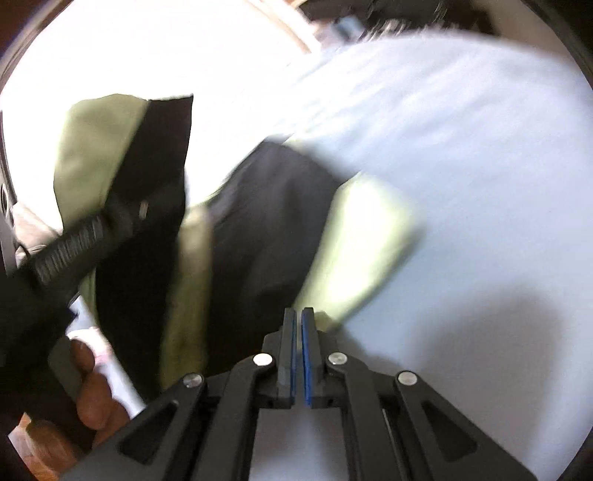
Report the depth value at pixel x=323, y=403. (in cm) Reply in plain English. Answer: Pixel x=323, y=403 sits 6.3 centimeters from the camera.
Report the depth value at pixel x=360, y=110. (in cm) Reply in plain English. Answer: Pixel x=360, y=110 sits 20.5 centimeters from the camera.
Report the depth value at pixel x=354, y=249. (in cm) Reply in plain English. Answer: Pixel x=354, y=249 sits 12.9 centimeters from the camera.
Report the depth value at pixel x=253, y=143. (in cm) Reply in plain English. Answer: Pixel x=253, y=143 sits 34.8 centimeters from the camera.
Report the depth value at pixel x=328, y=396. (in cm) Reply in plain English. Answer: Pixel x=328, y=396 sits 6.2 centimeters from the camera.
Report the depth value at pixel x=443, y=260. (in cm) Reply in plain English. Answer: Pixel x=443, y=260 sits 9.5 centimeters from the camera.
